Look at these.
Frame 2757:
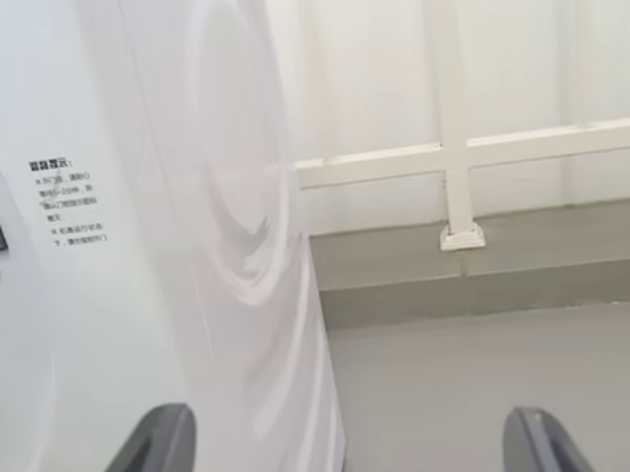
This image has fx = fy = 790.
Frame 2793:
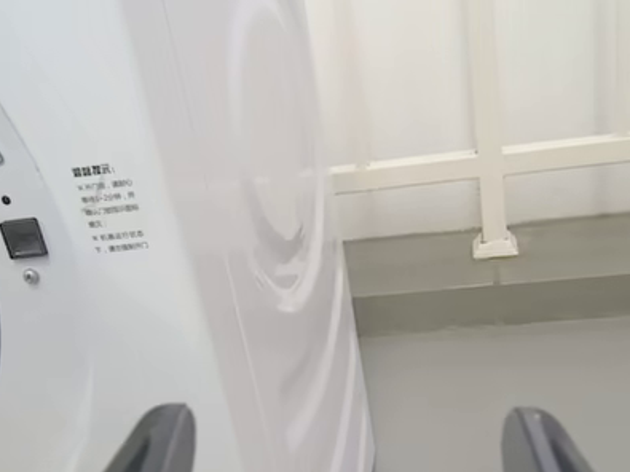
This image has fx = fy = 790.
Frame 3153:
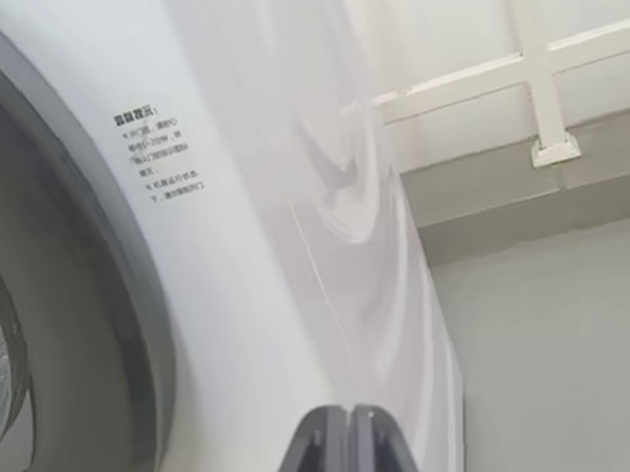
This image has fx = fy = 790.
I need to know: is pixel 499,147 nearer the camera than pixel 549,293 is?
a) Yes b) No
b
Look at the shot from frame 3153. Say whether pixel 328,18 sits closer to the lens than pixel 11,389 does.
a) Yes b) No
b
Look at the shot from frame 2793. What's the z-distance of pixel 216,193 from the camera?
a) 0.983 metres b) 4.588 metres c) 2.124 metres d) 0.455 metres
d
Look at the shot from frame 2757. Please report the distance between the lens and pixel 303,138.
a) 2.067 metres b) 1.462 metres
b
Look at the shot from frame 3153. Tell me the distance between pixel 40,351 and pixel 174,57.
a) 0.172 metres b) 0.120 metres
a
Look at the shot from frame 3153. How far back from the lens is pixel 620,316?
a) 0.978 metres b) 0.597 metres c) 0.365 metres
a
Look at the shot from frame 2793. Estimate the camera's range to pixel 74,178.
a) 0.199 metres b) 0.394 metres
b
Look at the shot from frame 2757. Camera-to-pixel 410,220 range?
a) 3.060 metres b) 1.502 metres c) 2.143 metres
b
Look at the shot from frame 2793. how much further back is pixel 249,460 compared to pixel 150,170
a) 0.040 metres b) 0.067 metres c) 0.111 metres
b
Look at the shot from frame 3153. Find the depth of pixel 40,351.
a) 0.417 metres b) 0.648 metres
a
